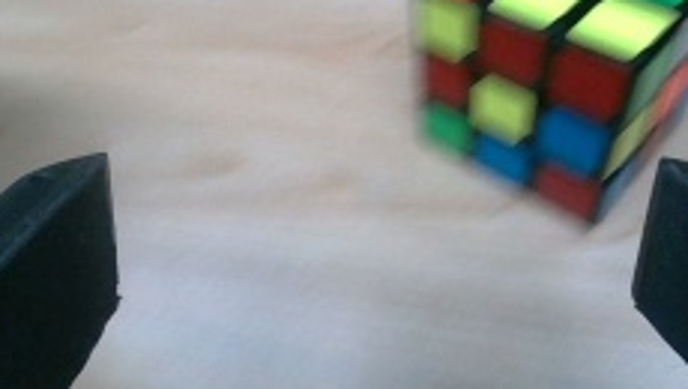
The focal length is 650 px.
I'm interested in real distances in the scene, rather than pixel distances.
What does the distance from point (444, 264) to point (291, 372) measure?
47 millimetres

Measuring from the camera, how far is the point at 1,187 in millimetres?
207

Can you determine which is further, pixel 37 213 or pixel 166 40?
pixel 166 40

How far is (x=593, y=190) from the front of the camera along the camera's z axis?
0.16m

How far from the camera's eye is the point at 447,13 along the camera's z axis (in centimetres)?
15.3

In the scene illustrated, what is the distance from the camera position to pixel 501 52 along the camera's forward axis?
0.15m

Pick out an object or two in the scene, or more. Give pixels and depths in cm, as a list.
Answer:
- cube (575, 43): 13.4 cm

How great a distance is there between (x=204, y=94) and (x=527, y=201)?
113mm

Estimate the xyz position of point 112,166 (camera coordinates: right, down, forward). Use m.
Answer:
(-0.075, -0.009, 0.206)

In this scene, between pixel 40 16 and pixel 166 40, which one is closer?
pixel 166 40

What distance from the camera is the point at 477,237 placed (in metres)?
0.17

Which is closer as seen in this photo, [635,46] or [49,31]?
[635,46]

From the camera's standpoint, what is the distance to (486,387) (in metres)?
0.15

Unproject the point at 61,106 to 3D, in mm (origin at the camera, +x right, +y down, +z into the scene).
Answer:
(-102, -32, 229)

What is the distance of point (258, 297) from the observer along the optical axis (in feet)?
0.56

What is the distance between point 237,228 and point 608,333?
0.323 feet

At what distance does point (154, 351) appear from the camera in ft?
0.54
